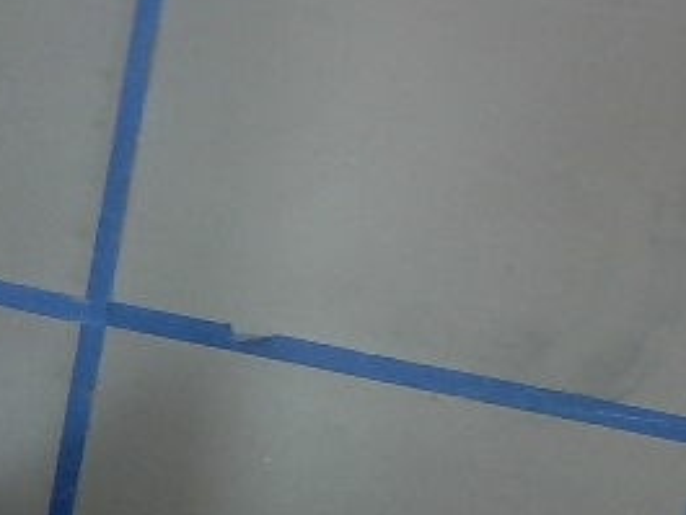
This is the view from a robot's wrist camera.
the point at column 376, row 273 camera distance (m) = 0.464
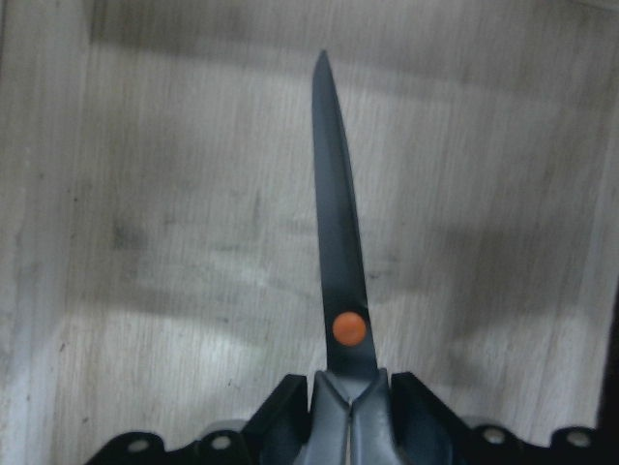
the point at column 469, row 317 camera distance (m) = 0.188
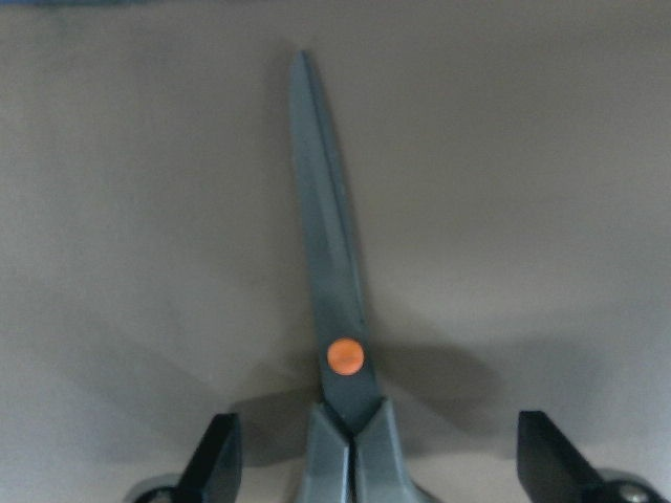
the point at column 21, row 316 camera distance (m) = 0.134
